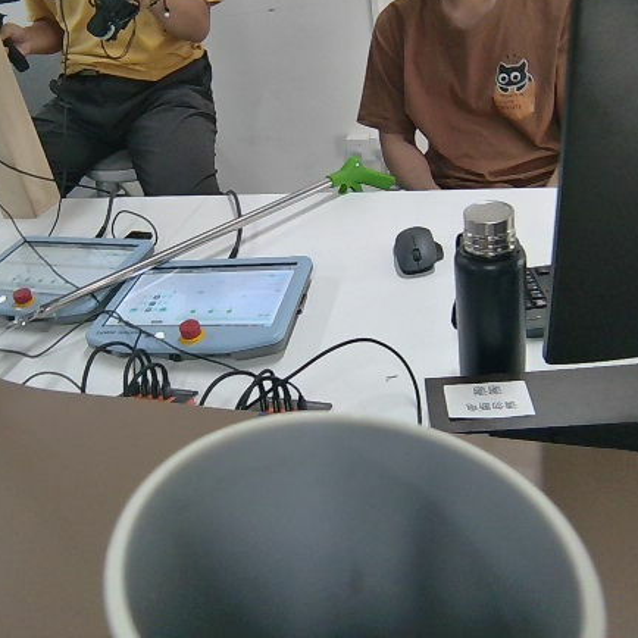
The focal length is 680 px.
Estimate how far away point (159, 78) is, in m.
1.697
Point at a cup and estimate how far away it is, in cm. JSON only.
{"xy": [296, 524], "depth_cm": 16.1}
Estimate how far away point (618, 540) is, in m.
0.484
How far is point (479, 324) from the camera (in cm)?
70.2
